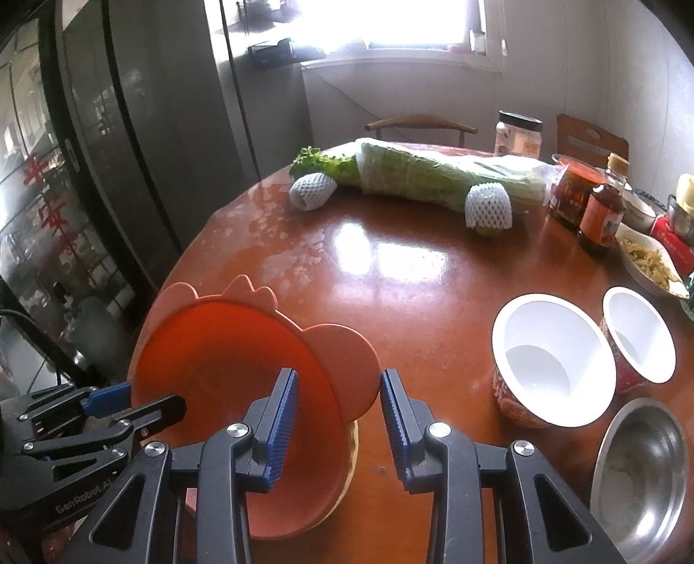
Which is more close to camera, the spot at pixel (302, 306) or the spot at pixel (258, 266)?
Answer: The spot at pixel (302, 306) is in front.
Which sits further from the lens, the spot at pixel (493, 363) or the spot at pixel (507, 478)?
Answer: It would be the spot at pixel (493, 363).
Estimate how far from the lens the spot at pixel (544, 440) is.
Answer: Approximately 149 mm.
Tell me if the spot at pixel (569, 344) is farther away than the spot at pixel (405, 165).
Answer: no
